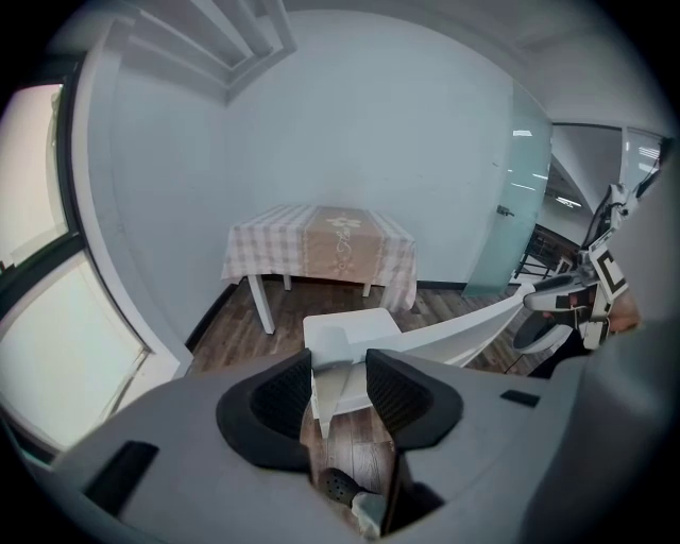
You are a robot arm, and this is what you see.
1. Which has the larger distance to the camera, the spot at pixel x=472, y=253 or the pale wall seen at x=351, y=129?
Options: the pale wall seen at x=351, y=129 | the spot at pixel x=472, y=253
the spot at pixel x=472, y=253
2. How do the spot at pixel x=415, y=281 and the spot at pixel x=470, y=254 compare, which is closer to the camera?
Options: the spot at pixel x=470, y=254 | the spot at pixel x=415, y=281
the spot at pixel x=415, y=281
3. What's the distance from my viewpoint to the spot at pixel x=386, y=249?
Options: 39.0 inches | 25.6 inches
25.6 inches
4. how far away is the spot at pixel x=381, y=389 from the camera in this shot
Options: 1.8 inches | 3.6 inches
3.6 inches
5. Report the depth value at the spot at pixel x=425, y=298.
Options: 177.0 inches | 102.7 inches | 59.6 inches | 305.2 inches
59.6 inches
6. What's the z-distance of the spot at pixel x=366, y=153 from the camera?
Options: 39.8 inches | 59.5 inches
39.8 inches
